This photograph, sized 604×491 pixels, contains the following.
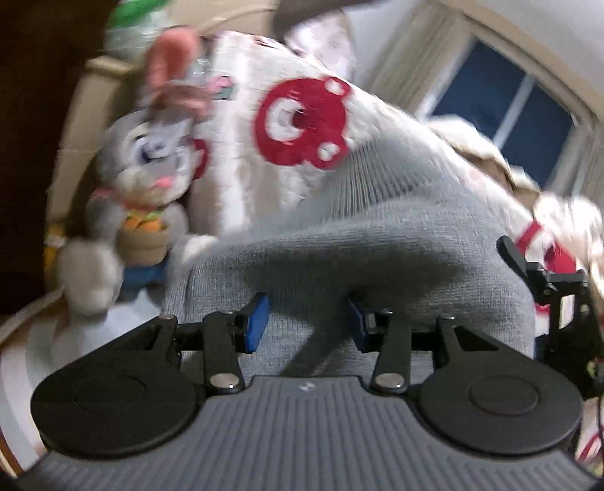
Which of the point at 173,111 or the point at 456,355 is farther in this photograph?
the point at 173,111

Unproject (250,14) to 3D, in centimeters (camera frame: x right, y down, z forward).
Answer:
(-18.6, -74.4, 72.2)

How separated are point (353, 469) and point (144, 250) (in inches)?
16.59

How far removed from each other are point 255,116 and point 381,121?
0.261 meters

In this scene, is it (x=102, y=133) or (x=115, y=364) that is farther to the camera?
(x=102, y=133)

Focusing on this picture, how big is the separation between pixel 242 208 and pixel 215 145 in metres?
0.141

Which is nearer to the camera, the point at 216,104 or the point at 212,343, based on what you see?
the point at 212,343

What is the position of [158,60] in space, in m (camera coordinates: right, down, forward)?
(-0.239, -0.281, 0.344)

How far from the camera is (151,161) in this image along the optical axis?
15.20 inches

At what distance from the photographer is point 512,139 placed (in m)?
1.790

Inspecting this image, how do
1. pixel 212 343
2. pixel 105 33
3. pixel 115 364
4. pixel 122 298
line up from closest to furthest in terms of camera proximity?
pixel 115 364
pixel 212 343
pixel 105 33
pixel 122 298

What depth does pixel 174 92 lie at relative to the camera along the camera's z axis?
0.367 m

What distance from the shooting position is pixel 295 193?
0.537 meters

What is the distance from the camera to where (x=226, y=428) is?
0.151ft

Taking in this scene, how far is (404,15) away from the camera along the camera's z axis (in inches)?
62.89

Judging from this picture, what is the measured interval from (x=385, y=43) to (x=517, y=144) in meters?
1.370

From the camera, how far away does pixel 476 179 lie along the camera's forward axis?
0.471m

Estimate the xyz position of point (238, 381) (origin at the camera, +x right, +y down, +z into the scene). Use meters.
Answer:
(-0.017, 0.037, 0.062)

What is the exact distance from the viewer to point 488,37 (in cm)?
158.2

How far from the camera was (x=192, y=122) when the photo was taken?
0.405 metres

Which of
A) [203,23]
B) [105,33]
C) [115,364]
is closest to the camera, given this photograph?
[115,364]

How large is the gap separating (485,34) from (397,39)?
0.869 meters

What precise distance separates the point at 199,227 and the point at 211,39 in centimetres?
50.5
